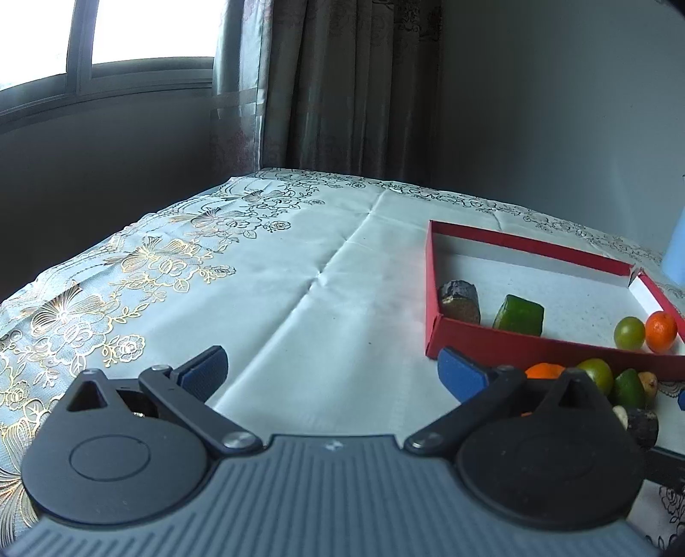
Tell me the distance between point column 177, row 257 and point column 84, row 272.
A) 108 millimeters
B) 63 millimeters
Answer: A)
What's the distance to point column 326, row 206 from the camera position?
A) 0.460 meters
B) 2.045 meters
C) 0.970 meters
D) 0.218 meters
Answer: A)
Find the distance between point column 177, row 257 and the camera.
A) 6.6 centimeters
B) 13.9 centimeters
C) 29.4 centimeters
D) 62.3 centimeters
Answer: C)
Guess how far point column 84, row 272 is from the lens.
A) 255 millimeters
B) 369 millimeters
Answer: A)
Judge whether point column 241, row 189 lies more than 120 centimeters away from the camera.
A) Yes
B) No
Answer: B)
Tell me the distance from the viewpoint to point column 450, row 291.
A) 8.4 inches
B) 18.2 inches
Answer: A)
